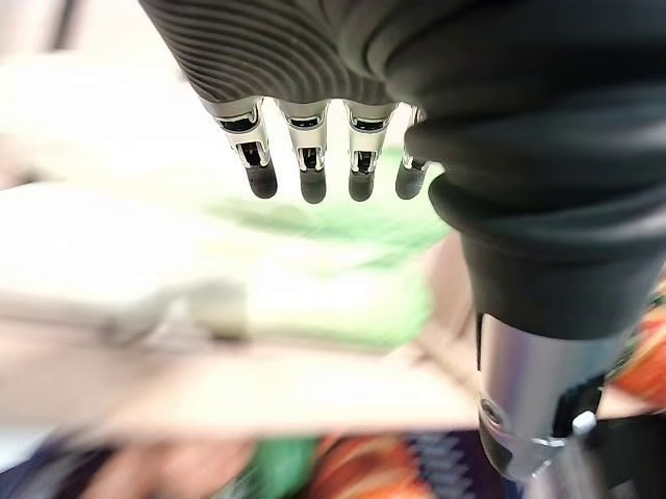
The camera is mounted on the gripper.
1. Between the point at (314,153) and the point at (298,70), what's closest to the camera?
That's the point at (298,70).
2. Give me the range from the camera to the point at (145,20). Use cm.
Roughly 21.8 centimeters.
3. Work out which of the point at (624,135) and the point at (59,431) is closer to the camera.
The point at (624,135) is the nearer one.
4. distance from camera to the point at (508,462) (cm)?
Somewhere near 7.4 centimeters.
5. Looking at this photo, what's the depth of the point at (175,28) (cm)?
Somewhere near 6.3 centimeters.
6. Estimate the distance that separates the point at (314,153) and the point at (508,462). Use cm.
I'd say 13.1 centimeters.
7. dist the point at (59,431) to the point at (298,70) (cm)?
Around 17.4 centimeters, point to point.
